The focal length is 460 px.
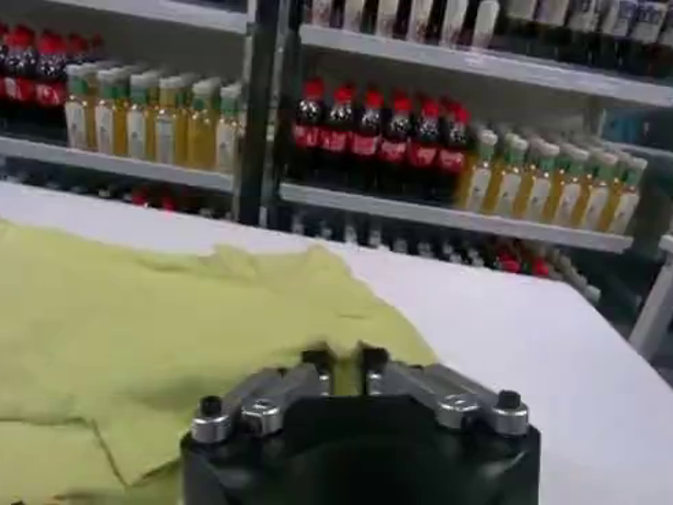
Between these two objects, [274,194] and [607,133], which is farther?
[607,133]

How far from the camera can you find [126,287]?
41.4 centimetres

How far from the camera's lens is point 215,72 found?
1.311 metres

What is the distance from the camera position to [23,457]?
0.234 m

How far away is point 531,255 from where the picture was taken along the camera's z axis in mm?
1258

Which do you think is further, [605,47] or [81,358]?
[605,47]

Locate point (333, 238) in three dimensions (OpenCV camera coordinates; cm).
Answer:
(-0.8, -4.0, 129.0)

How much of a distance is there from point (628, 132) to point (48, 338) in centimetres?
140.6

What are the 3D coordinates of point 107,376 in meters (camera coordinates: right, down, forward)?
(-0.154, 0.084, 0.302)

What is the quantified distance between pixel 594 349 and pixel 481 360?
5.60 inches

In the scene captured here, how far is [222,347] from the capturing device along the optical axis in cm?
35.7

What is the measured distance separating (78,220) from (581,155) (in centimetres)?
106.1

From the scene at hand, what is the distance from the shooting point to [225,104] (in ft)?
3.567

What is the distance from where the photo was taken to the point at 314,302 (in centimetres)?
45.3

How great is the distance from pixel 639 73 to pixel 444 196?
52.9 centimetres

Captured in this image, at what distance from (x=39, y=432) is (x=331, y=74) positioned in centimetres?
120.6

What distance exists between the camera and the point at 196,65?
1.307 m

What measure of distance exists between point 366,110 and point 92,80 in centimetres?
65.8

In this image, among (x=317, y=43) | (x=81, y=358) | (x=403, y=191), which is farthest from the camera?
(x=403, y=191)

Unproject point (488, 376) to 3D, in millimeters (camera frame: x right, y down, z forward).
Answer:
(129, 105, 384)

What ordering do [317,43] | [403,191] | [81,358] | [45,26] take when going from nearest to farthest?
[81,358] → [317,43] → [403,191] → [45,26]

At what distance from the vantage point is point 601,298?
4.069 ft

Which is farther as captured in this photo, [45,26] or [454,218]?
[45,26]
